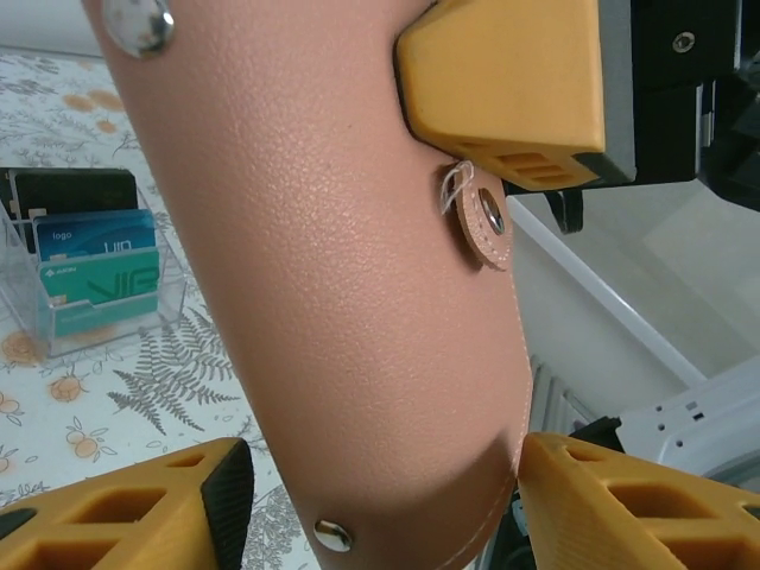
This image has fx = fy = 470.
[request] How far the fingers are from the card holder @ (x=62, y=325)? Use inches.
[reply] approx 11.8 in
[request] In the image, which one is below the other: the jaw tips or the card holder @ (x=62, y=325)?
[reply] In the image, the jaw tips are below the card holder @ (x=62, y=325).
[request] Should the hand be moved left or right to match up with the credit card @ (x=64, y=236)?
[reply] Left for the credit card @ (x=64, y=236).
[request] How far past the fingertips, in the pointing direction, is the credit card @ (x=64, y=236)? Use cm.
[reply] Approx. 23.6 cm.
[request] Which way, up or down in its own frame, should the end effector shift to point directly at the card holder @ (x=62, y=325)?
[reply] It's down.
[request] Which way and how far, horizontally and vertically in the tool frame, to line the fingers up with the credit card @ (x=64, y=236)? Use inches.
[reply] You'd move 8.8 in left and 1.4 in down.
